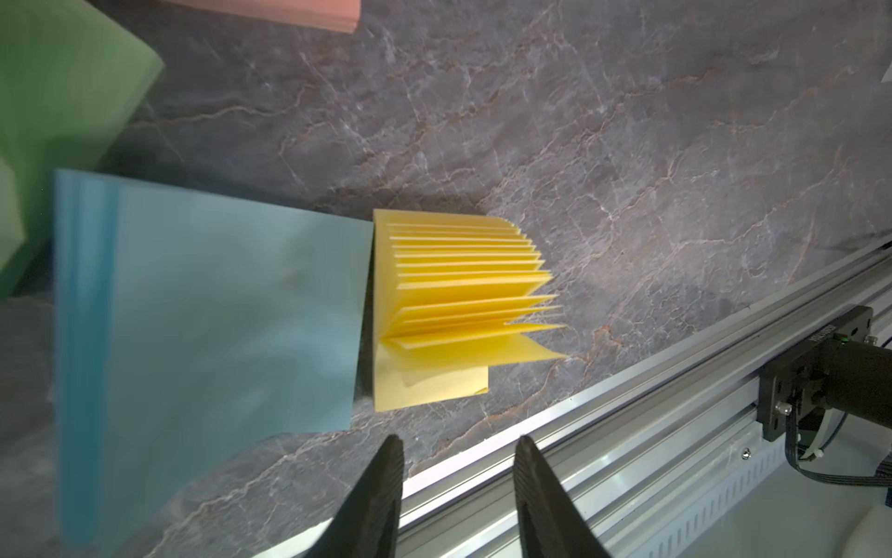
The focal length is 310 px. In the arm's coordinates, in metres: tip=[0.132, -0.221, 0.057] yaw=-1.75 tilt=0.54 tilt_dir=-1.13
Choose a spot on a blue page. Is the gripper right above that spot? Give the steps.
Blue page: pixel (280, 326)
Going straight down, the gripper lands at: (417, 399)
Error right in the picture ~ -0.045 m
Error up in the picture ~ 0.035 m
Picture right, in the arm's axes = (cos(yaw), sin(yaw)) = (cos(-1.75), sin(-1.75)) = (-0.178, -0.984)
Picture up, in the arm's axes = (-sin(yaw), cos(yaw)) = (0.984, -0.178)
Move = error right * picture right + error up * picture up = -0.045 * (-0.178, -0.984) + 0.035 * (0.984, -0.178) = (0.042, 0.038) m
Target = tip + move = (0.132, -0.221) + (0.042, 0.038) = (0.174, -0.183) m
Length of the move = sqrt(0.042**2 + 0.038**2) = 0.057 m
Lined up (within 0.02 m)? 0.057 >= 0.02, so no
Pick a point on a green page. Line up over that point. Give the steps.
Green page: pixel (100, 84)
Going straight down, the gripper lands at: (417, 399)
Error right in the picture ~ -0.081 m
Error up in the picture ~ 0.099 m
Picture right, in the arm's axes = (cos(yaw), sin(yaw)) = (cos(-1.75), sin(-1.75)) = (-0.178, -0.984)
Picture up, in the arm's axes = (-sin(yaw), cos(yaw)) = (0.984, -0.178)
Move = error right * picture right + error up * picture up = -0.081 * (-0.178, -0.984) + 0.099 * (0.984, -0.178) = (0.112, 0.062) m
Target = tip + move = (0.132, -0.221) + (0.112, 0.062) = (0.244, -0.159) m
Length of the move = sqrt(0.112**2 + 0.062**2) = 0.128 m
Lined up to begin with (within 0.02 m)? 0.128 >= 0.02, so no
